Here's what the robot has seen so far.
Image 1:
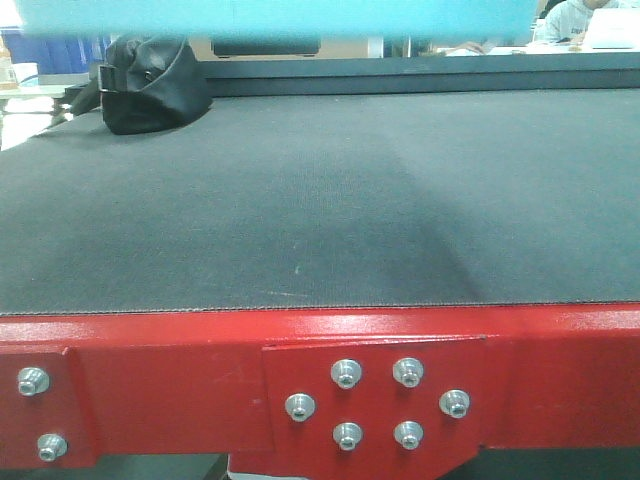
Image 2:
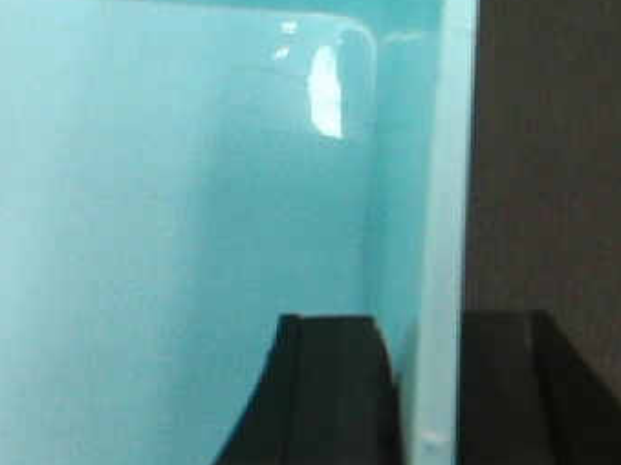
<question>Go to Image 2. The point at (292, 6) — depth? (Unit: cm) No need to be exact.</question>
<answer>22 cm.</answer>
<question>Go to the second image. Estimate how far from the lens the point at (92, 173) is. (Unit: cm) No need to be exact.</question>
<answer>21 cm.</answer>
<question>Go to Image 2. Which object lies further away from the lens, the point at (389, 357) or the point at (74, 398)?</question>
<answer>The point at (74, 398).</answer>
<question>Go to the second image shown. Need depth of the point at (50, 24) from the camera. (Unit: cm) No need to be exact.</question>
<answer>22 cm.</answer>
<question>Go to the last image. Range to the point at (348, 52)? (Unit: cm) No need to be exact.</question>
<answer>22 cm.</answer>
